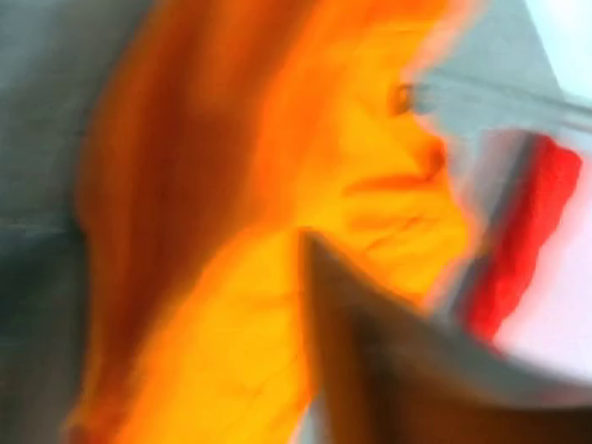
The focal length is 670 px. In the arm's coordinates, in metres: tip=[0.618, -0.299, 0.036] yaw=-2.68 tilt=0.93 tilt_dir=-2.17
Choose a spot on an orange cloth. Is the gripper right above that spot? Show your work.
Orange cloth: at (250, 125)
Spot straight below the gripper: (191, 248)
Gap right in the picture ≈ 0.003 m
Gap up in the picture ≈ 0.033 m
Picture right, in the arm's axes = (cos(yaw), sin(yaw)) = (cos(-2.68), sin(-2.68)) = (-0.895, -0.445)
Picture up, in the arm's axes = (-sin(yaw), cos(yaw)) = (0.445, -0.895)
Move = gap right · picture right + gap up · picture up = 0.003 · (-0.895, -0.445) + 0.033 · (0.445, -0.895) = (0.012, -0.031) m
New position = tip + move = (0.618, -0.299) + (0.012, -0.031) = (0.630, -0.330) m
Distance to move = √(0.012² + (-0.031)²) = 0.033 m
Lined up (within 0.02 m)? 0.033 ≥ 0.02, so no
